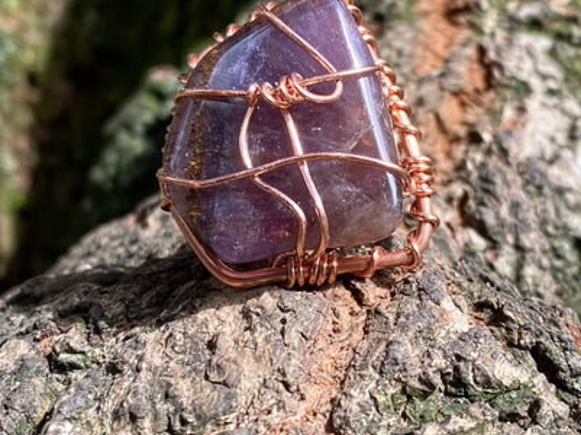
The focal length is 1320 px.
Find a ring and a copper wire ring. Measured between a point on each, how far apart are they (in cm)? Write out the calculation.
Ring: pixel (294, 151), depth ≈ 12.8 cm
Copper wire ring: pixel (283, 100), depth ≈ 12.8 cm
Difference across the image ≈ 0.5 cm
Depth difference = 12.8 − 12.8 = 0.0 cm
Distance = √(difference across the image² + depth difference²) = √(0.5² + 0.0²) = 0.5 cm
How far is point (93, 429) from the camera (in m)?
0.120
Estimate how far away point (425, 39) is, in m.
0.161
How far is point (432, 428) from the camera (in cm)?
11.8
